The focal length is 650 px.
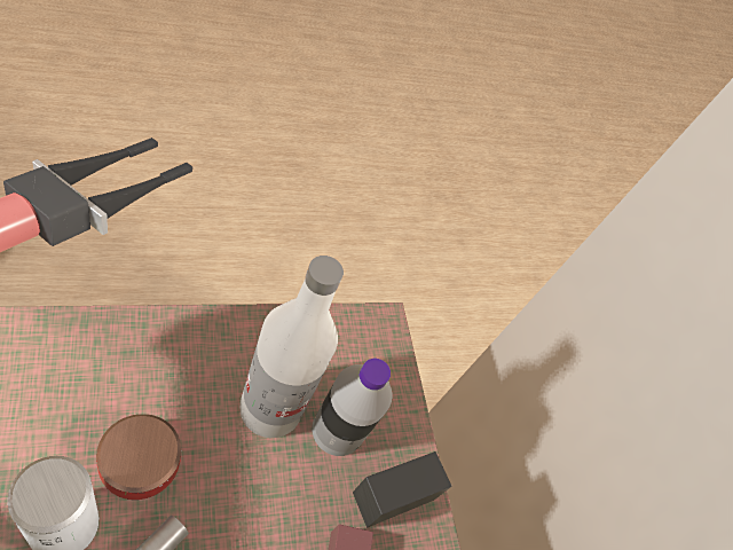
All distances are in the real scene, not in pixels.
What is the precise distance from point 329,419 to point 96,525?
25.6 centimetres

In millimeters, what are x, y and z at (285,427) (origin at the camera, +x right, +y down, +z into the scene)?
(-93, 176, 746)

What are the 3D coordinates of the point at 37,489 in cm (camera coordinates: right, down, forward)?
(-28.3, 18.5, 55.6)

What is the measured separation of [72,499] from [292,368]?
219 mm

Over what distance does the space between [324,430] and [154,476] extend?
0.189 metres

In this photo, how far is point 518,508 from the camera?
3.442 ft

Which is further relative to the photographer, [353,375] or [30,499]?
[353,375]

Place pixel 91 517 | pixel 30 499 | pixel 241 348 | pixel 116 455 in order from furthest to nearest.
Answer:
pixel 241 348, pixel 116 455, pixel 91 517, pixel 30 499

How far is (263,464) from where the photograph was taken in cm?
74.4

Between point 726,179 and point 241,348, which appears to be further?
point 241,348

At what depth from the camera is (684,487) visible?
28.57 inches

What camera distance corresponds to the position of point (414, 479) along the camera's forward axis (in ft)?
2.364

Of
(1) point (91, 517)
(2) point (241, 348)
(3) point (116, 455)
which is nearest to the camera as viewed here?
(1) point (91, 517)

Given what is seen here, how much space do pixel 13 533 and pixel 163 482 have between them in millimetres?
147

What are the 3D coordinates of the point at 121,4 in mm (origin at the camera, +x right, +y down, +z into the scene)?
(-890, -986, 2353)

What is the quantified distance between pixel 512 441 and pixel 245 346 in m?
0.500

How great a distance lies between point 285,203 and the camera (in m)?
2.043

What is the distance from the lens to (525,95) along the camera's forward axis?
272.8 cm

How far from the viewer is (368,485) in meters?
0.707

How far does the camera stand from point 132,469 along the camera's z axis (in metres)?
0.669

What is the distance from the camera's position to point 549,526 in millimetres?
968

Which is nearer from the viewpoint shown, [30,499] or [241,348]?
[30,499]

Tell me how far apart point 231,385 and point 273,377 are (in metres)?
0.164
